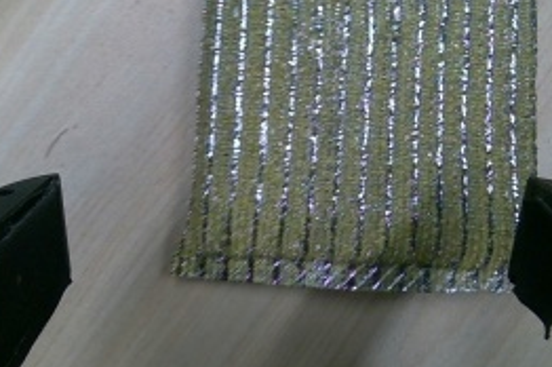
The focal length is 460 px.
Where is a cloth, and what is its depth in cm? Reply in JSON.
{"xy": [363, 104], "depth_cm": 12.8}
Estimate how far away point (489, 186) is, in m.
0.125
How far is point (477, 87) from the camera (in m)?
0.129
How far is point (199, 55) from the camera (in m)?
0.131
